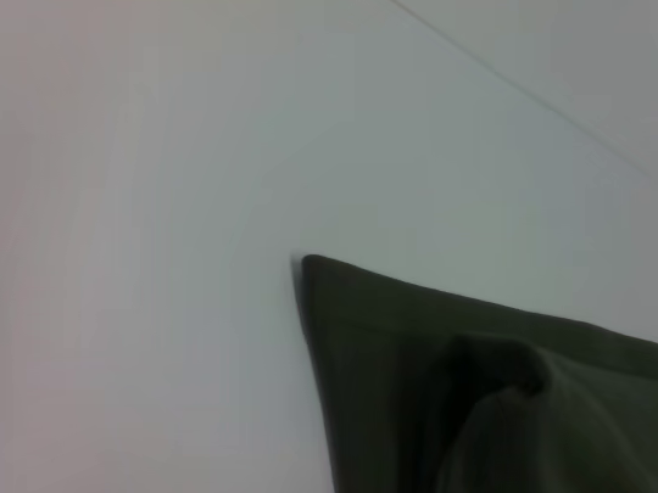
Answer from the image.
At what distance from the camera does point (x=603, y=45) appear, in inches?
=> ~19.6in.
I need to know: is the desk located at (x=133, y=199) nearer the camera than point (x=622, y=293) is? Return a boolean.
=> True
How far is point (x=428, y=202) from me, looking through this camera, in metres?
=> ~0.289m.
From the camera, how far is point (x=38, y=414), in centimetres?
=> ~16.1cm.
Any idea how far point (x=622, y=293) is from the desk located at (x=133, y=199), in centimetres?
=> ~23.8cm.
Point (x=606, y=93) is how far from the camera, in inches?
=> ~18.1in.
